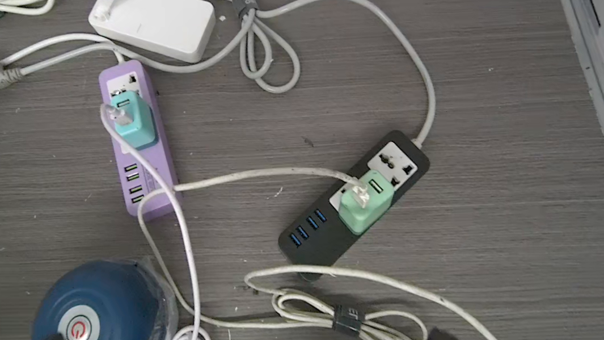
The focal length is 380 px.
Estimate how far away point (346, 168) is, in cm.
39.3
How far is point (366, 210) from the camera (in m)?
0.306
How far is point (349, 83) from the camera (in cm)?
42.3
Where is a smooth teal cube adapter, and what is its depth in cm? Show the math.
Location: (139, 131)
Endpoints: (125, 91), (141, 149)
Apparent size = √((141 - 125)² + (149 - 91)²) = 60 px
Physical size ≈ 6.0 cm
Depth = focal length × physical size / apparent size = 380 × 6.0 / 60 = 38.0 cm
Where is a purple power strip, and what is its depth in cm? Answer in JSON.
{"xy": [127, 76], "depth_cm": 41.5}
